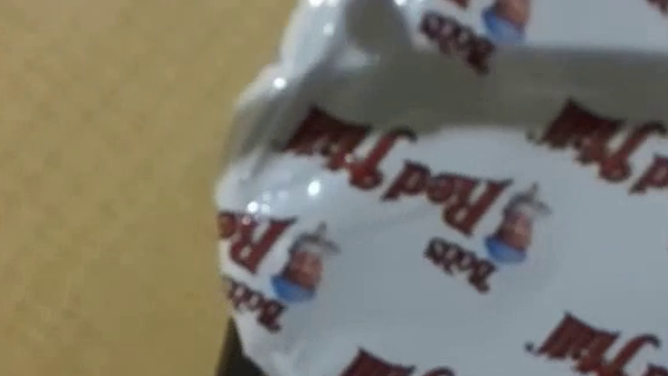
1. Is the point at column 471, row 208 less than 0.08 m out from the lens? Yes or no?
No
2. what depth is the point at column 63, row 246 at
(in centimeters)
About 21.3 cm from the camera.
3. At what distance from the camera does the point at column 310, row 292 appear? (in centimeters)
12.3 cm or so.
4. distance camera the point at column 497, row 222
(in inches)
Estimated at 4.8 in.
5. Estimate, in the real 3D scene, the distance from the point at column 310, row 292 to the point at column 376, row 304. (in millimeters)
That's roughly 10 mm.
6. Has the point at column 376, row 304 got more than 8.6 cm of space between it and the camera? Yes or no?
Yes
